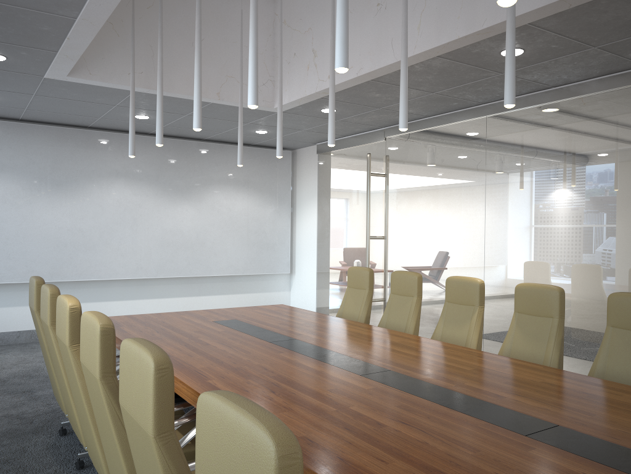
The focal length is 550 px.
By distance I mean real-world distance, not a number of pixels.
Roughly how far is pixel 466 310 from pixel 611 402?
2.11 m

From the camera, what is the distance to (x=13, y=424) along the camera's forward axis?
5.06m

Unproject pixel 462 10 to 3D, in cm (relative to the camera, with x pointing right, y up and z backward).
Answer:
(125, 193, -466)

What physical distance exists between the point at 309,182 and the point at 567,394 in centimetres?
802

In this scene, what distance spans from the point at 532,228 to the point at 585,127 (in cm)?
128

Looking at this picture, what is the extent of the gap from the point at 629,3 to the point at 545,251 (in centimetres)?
308

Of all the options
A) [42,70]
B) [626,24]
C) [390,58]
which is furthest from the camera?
[42,70]

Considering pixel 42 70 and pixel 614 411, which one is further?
pixel 42 70

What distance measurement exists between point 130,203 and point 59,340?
6297 millimetres

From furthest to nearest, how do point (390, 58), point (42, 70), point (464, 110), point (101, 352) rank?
point (464, 110), point (42, 70), point (390, 58), point (101, 352)

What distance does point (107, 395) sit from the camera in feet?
8.01

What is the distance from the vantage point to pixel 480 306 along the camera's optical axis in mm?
5014

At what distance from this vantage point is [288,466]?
3.59 ft

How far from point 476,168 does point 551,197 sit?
119 centimetres

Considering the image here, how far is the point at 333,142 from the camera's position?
515 centimetres

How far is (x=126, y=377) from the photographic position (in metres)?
2.02

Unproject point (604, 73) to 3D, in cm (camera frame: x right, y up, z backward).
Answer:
(303, 171, -572)

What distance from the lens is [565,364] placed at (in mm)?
6180

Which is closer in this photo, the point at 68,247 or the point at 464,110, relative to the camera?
the point at 464,110

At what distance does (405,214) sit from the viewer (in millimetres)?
8402

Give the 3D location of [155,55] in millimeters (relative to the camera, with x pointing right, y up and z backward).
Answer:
(-1919, 2170, -6557)

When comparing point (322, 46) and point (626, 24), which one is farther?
point (322, 46)

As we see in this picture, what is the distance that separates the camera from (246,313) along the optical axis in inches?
239
